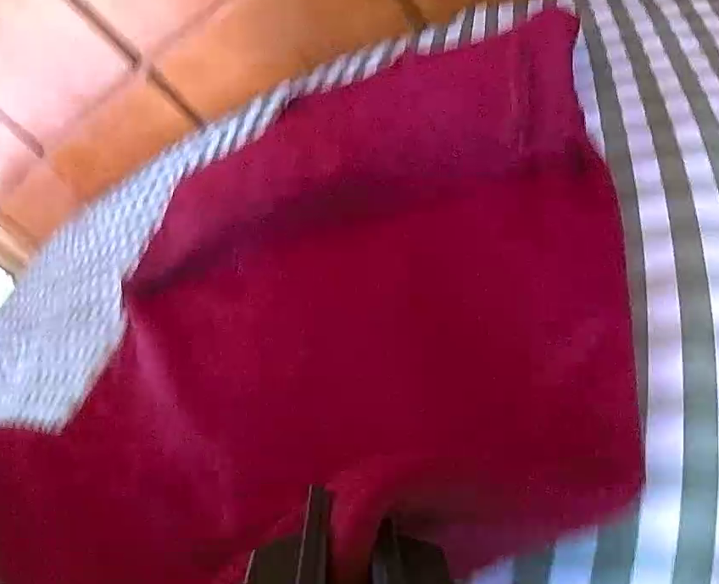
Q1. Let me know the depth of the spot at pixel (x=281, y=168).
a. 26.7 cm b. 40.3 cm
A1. b

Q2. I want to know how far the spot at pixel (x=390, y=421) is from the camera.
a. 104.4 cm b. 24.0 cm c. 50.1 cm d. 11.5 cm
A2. b

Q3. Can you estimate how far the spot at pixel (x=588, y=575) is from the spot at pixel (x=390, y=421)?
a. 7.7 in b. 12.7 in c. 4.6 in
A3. c

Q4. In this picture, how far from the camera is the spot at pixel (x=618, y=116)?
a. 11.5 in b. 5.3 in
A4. a

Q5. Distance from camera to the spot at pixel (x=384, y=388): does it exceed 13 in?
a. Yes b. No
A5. b

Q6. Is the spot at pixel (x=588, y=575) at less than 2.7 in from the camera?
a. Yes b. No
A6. b

